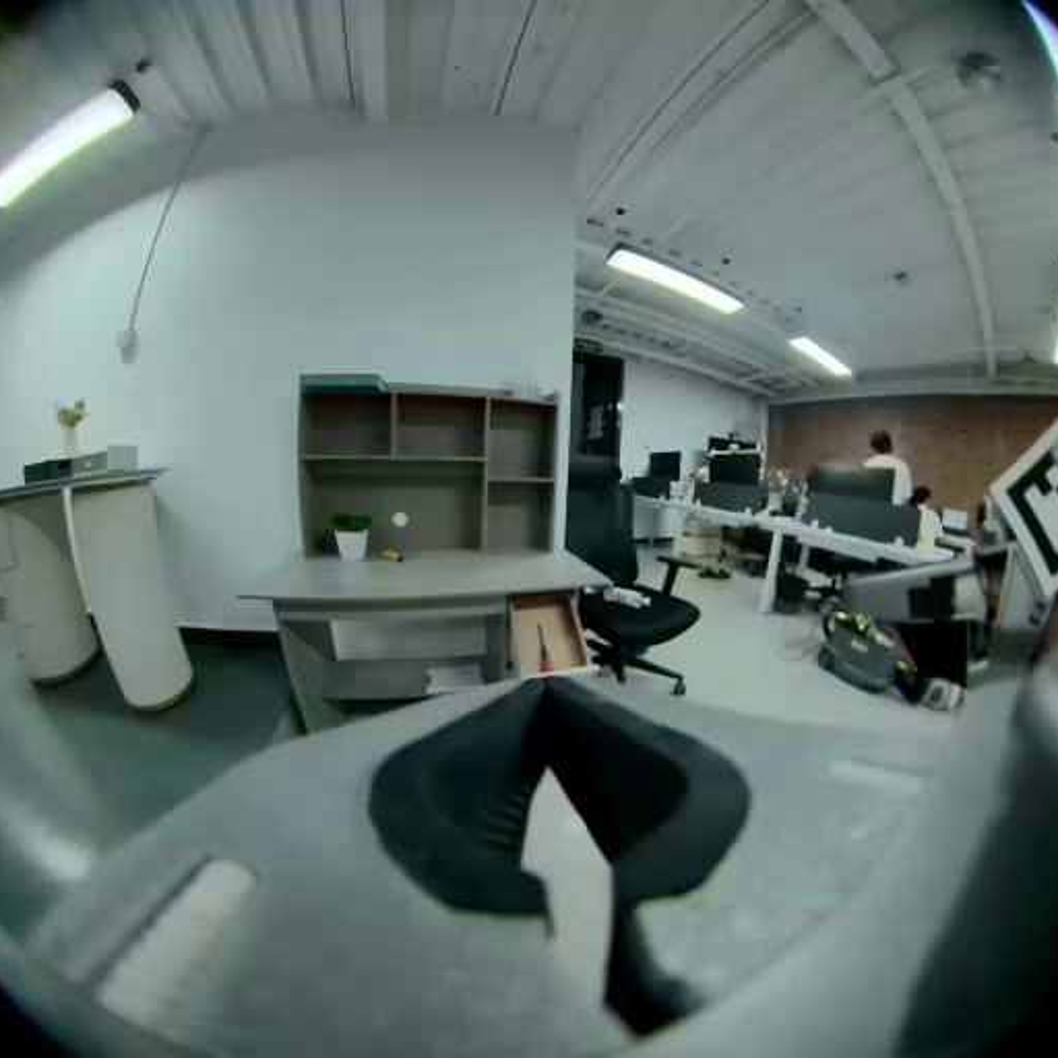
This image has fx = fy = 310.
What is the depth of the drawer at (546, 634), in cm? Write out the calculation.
True size ≈ 20.5 cm
Opposite edges: (510, 637), (580, 632)
Apparent size = sqrt((580 - 510)^2 + (637 - 632)^2) = 70 px
Distance from the camera = focal length * true size / apparent size = 310 * 20.5 / 70 = 90.8 cm
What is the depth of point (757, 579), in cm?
288.8
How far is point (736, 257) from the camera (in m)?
1.762
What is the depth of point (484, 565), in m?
0.982
